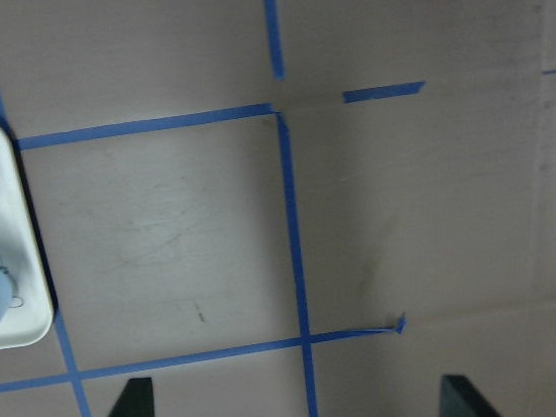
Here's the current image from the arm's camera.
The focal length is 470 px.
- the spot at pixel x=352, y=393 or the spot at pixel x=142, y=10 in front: The spot at pixel x=142, y=10
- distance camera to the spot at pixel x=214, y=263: 45 cm
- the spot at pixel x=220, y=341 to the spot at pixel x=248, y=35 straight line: 30 cm
